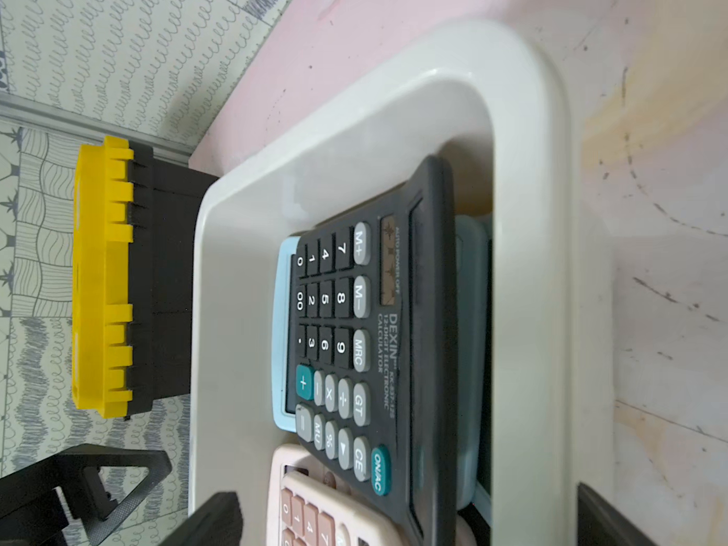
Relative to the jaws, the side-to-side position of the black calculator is 10 millimeters to the left.
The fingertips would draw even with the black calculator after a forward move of 43 millimeters.
